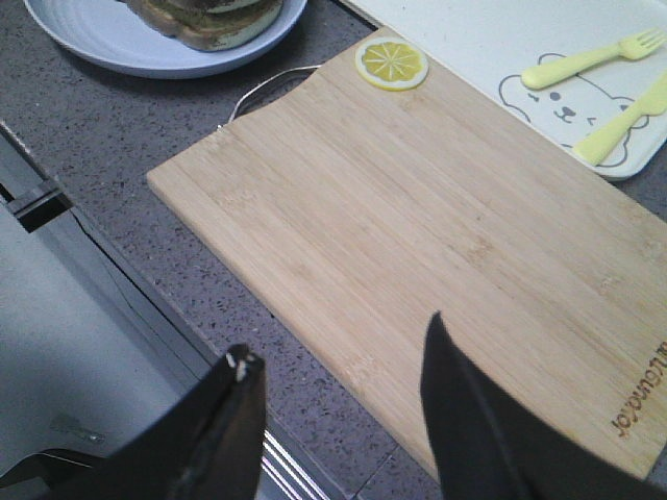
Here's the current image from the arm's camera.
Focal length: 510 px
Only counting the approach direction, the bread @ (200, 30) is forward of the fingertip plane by 338 millimeters.
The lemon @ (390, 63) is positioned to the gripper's right.
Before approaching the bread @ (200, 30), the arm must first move 107 millimeters left and 81 millimeters up.
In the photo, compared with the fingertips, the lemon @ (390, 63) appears higher.
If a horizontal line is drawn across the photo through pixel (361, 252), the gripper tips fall below it.
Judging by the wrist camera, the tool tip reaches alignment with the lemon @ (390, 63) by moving up.
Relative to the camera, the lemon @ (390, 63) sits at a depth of 407 millimeters.
